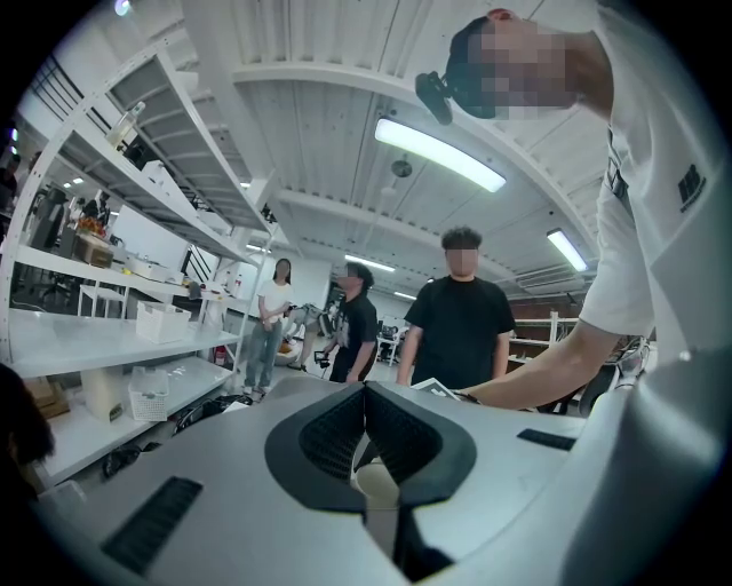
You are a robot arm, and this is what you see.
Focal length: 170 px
Compared with the spot at pixel x=436, y=205, is the spot at pixel x=477, y=327 farther from the camera? (Y/N)
N
How far are the spot at pixel x=405, y=182 and the spot at pixel x=436, y=205 from each other? In metres, please. Just the number.
0.62
Tell me the distance from the camera to the spot at pixel x=405, y=182. In metres, please. Just the number.
2.07
From the camera, how far is the spot at pixel x=320, y=167? In metres, please. Just the number.
2.09
what depth is the spot at pixel x=332, y=167 at
In metres, please. Just the number.
2.07
distance camera the spot at pixel x=286, y=359
In metres, please. Just the number.
3.02
